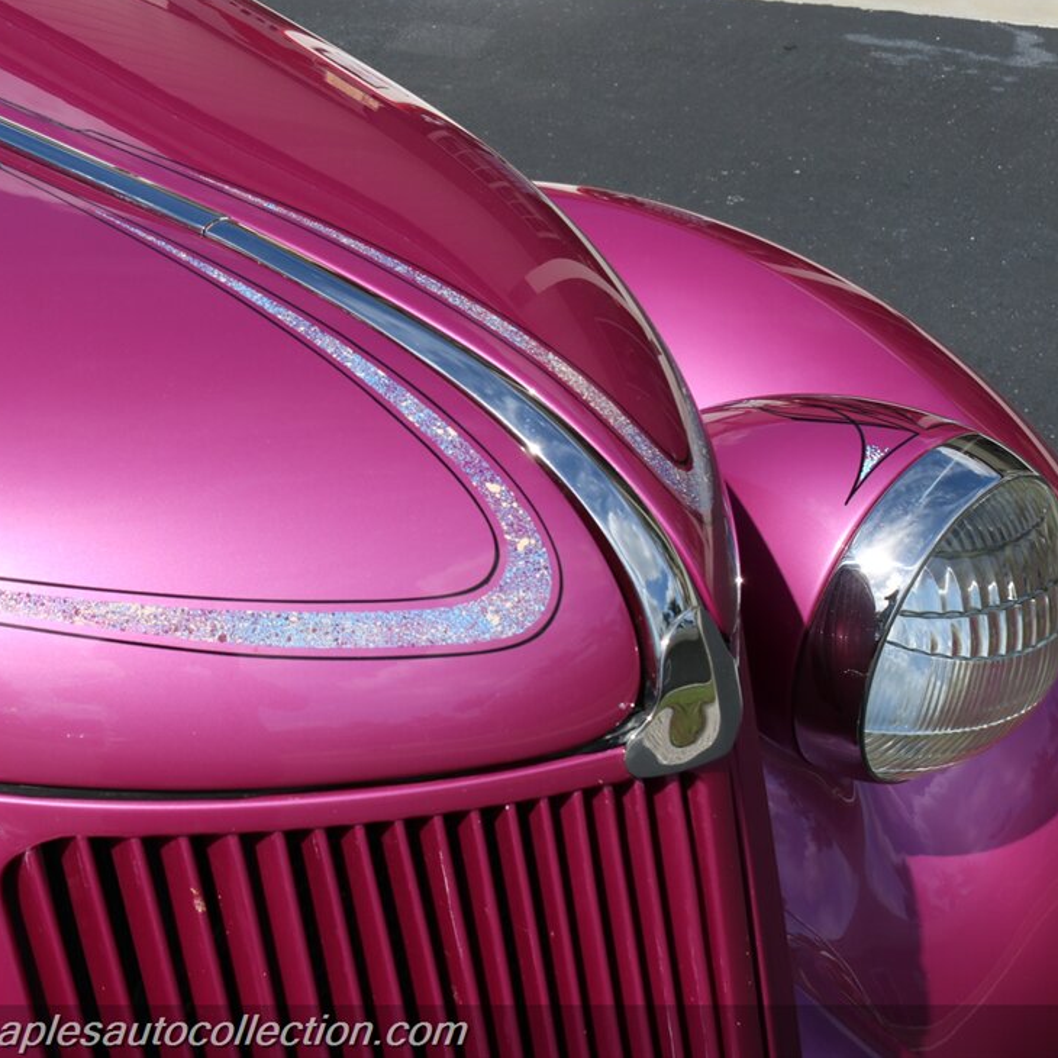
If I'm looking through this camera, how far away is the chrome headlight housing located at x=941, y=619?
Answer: 1785 mm
